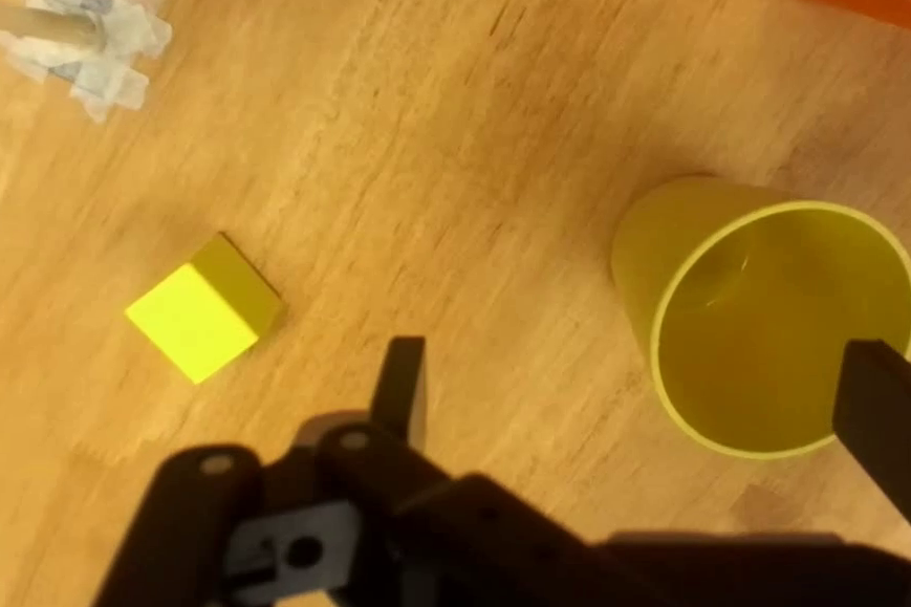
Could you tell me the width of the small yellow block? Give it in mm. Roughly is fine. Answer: Approximately 40 millimeters.
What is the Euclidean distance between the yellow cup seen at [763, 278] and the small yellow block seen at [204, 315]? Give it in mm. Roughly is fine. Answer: Approximately 196 millimeters.
